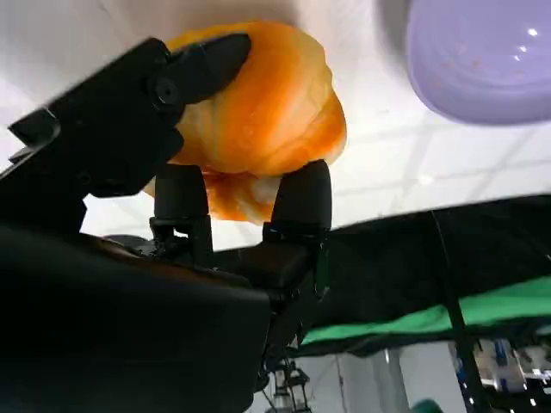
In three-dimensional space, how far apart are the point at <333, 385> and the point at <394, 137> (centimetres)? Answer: 161.0 cm
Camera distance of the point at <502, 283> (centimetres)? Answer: 68.5 cm
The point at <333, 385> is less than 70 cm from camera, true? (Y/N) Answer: N
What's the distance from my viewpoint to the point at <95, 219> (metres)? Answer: 0.362 m
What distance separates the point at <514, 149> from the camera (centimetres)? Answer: 29.0 cm
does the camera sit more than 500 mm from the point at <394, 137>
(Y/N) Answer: N
